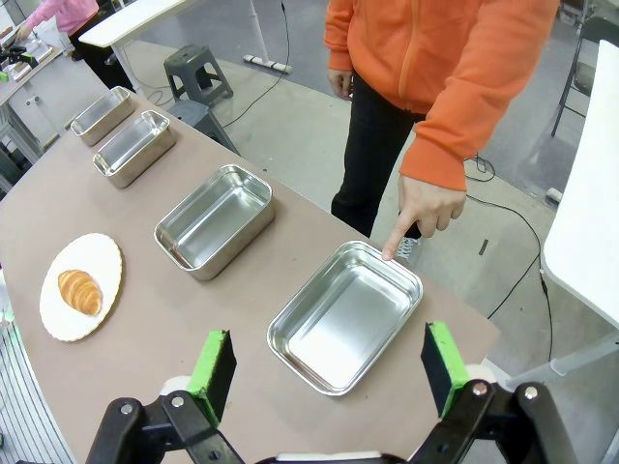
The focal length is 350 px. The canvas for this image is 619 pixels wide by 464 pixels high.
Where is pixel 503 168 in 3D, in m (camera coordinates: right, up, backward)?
(1.037, 0.378, -1.647)

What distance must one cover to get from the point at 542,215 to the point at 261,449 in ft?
5.505

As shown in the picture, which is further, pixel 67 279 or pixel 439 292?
pixel 67 279

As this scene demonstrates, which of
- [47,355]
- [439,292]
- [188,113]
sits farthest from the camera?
[188,113]

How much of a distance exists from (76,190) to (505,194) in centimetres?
177.5

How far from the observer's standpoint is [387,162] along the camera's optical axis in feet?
3.440

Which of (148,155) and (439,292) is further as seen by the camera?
(148,155)

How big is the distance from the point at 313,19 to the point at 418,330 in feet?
10.547

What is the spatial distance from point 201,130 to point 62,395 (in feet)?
4.404

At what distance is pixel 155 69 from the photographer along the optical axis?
2801 millimetres

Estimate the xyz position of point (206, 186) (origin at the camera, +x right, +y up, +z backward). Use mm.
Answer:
(-174, 90, -567)

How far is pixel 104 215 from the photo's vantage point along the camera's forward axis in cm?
64.8

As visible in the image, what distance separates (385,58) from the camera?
0.643 m

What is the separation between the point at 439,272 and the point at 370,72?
97.9 centimetres

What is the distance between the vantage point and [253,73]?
8.038 ft

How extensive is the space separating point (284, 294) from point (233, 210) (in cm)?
18.7

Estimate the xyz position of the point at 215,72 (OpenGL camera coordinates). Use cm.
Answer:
(-75.2, 132.0, -248.6)

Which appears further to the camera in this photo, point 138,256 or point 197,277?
point 138,256

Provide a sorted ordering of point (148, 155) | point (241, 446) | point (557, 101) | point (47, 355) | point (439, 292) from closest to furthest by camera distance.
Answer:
point (241, 446) → point (439, 292) → point (47, 355) → point (148, 155) → point (557, 101)

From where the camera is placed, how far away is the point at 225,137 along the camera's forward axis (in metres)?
1.708

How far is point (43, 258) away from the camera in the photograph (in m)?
0.621

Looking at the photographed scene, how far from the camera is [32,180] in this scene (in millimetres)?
787

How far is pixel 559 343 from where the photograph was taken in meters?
1.153
